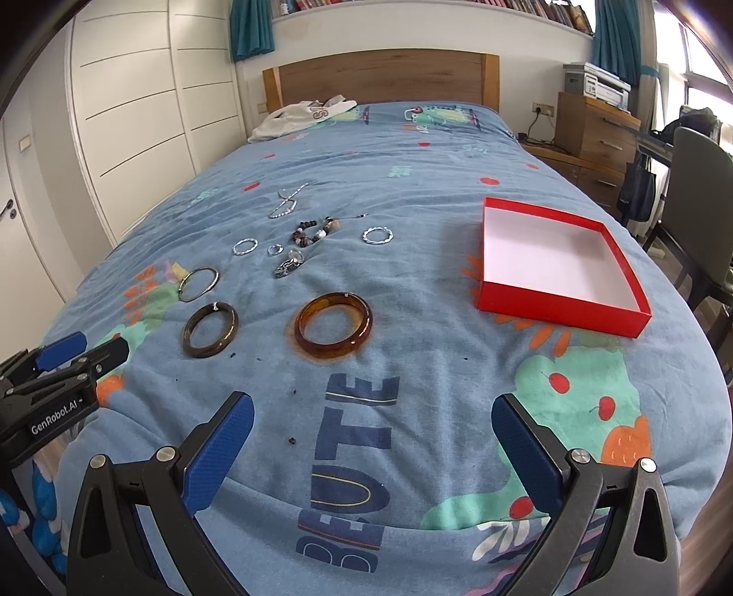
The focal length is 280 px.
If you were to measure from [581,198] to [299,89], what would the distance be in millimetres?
1837

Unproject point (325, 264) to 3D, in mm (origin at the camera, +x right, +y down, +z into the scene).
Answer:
(-58, -58, 337)

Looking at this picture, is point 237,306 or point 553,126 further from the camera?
point 553,126

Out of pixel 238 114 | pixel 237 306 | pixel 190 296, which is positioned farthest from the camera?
pixel 238 114

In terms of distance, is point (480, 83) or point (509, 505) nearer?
point (509, 505)

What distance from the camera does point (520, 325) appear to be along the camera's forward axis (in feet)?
0.812

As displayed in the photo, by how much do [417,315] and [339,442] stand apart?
5.35 inches

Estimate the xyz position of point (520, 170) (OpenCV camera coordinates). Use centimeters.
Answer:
(39.7, -38.2, 61.7)

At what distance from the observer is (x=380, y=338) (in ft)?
0.834

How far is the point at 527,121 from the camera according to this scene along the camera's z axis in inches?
54.35

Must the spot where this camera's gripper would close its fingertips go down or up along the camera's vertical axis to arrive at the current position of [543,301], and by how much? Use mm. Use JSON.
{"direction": "up", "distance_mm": 47}

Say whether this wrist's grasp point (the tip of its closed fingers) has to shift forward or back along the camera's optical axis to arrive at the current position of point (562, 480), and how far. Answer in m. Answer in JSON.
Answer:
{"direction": "back", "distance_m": 0.077}

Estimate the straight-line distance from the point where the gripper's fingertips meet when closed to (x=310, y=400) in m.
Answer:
0.109

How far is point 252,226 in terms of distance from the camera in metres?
0.428

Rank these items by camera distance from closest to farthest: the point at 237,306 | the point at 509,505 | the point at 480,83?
the point at 509,505, the point at 237,306, the point at 480,83

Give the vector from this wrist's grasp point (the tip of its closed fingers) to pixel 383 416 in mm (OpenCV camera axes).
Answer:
(7, 43, 77)

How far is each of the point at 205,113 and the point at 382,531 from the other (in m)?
2.062

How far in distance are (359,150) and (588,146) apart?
4.772 ft

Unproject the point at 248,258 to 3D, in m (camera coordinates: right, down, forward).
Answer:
(-0.175, -0.076, 0.365)

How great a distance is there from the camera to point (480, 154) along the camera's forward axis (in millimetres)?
726

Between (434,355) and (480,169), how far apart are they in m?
0.573

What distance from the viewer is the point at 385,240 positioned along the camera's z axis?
35.6 centimetres

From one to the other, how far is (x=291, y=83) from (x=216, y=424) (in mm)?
2129

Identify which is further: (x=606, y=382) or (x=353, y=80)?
(x=353, y=80)

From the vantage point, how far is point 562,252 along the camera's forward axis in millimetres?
327

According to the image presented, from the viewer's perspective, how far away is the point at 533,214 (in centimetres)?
35.5

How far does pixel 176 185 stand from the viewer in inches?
45.50
